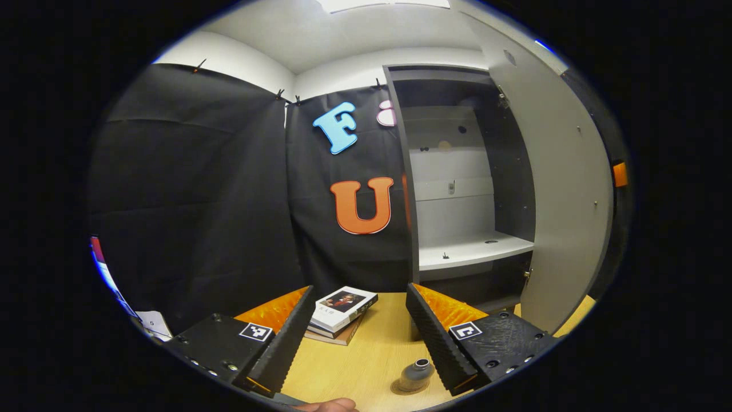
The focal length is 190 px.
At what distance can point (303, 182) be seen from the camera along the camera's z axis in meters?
0.904

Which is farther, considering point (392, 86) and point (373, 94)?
point (373, 94)

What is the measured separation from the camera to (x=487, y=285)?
1.548ft

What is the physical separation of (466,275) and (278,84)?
6.703ft

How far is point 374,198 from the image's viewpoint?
33.87 inches

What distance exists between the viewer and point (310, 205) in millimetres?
904

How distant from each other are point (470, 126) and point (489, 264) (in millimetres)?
631

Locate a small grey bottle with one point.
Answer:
(416, 375)

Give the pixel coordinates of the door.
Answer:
(555, 189)

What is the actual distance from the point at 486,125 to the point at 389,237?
701 millimetres

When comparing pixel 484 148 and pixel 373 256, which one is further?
pixel 373 256

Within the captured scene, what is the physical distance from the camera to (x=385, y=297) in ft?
2.456

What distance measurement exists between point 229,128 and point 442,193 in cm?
94.1

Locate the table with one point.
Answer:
(366, 355)

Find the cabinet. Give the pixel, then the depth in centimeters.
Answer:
[457, 171], 59.7 centimeters

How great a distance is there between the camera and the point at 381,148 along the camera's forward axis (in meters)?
0.871

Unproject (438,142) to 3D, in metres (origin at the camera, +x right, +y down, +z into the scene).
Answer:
(0.281, -0.279, 0.611)

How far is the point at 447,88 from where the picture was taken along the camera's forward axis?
1.366 feet

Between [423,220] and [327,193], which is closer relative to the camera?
[423,220]

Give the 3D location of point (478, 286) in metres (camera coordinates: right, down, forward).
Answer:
(0.396, 0.309, 0.483)

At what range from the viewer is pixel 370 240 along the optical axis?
85.3 centimetres
